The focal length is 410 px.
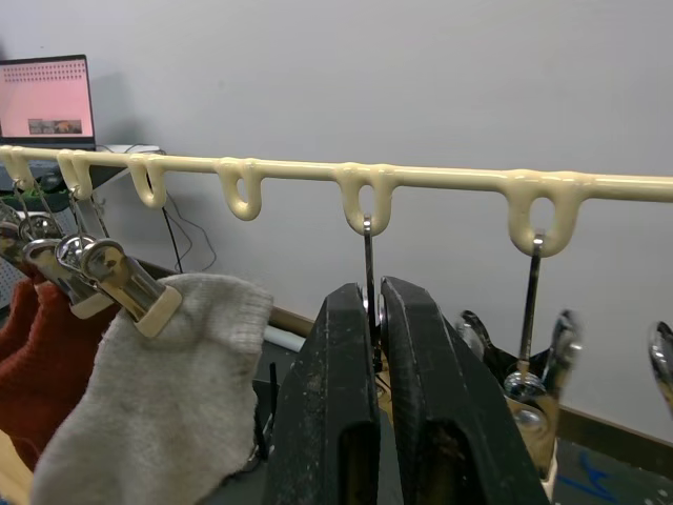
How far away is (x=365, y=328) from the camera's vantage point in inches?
3.01

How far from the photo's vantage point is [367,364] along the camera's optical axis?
2.67 inches

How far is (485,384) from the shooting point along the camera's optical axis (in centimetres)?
6.6

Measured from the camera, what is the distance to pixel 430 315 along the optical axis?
8.0cm

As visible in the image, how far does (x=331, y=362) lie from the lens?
69 millimetres

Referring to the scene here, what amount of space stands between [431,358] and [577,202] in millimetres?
68

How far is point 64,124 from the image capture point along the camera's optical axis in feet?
3.439

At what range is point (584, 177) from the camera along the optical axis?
4.10 inches

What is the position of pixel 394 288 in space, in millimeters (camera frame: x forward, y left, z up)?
(92, -13, -8)

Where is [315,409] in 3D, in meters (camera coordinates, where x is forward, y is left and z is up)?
(0.062, 0.003, -0.024)

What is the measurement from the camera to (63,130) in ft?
3.443
